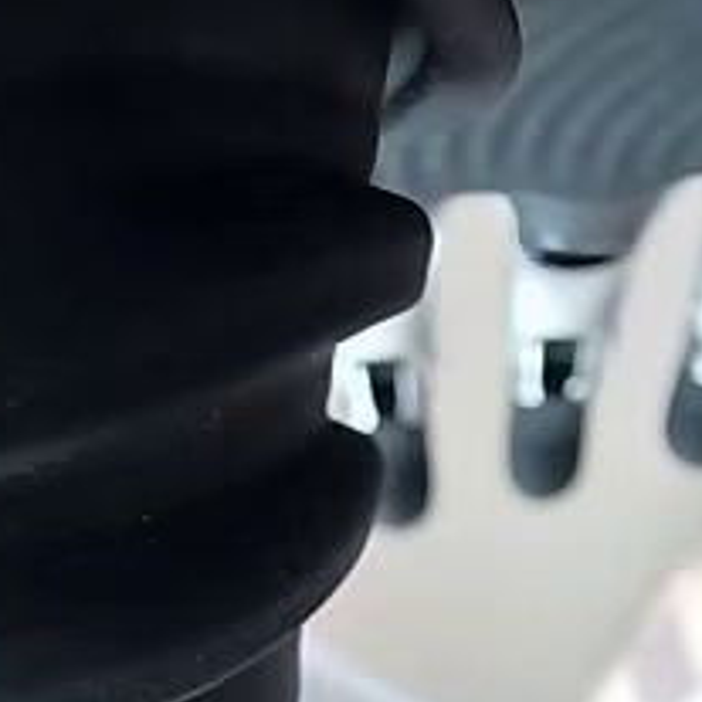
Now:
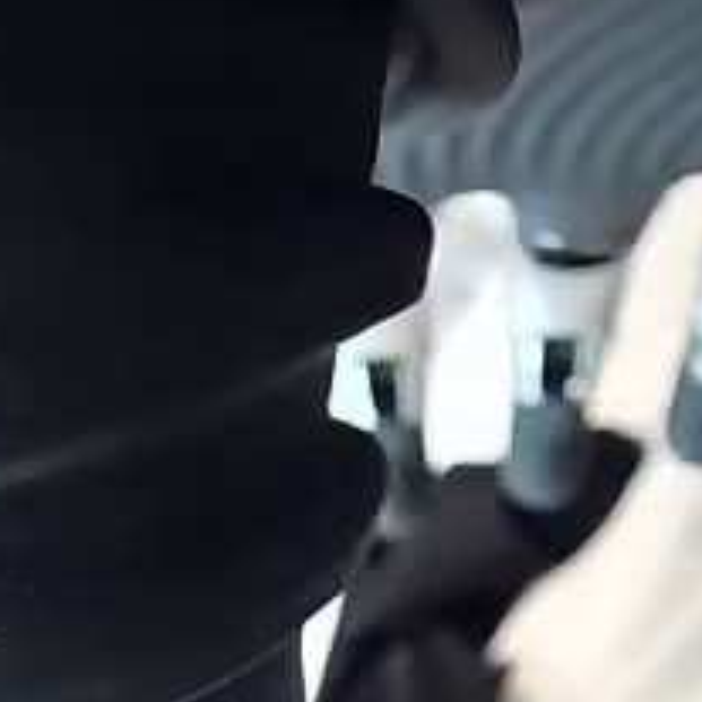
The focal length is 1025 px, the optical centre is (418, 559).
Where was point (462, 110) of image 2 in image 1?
on the gripper
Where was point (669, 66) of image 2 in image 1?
on the gripper
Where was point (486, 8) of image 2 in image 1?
on the gripper
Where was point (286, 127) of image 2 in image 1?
on the gripper
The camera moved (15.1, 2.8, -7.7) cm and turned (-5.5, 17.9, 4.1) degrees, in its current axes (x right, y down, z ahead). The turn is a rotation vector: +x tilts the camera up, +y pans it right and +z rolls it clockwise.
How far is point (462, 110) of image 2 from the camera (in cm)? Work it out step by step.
In image 1: it moves with the camera, so can't triangulate
Depth ≈ 8.3 cm
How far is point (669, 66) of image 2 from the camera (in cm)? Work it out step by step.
In image 1: it moves with the camera, so can't triangulate
Depth ≈ 8.7 cm
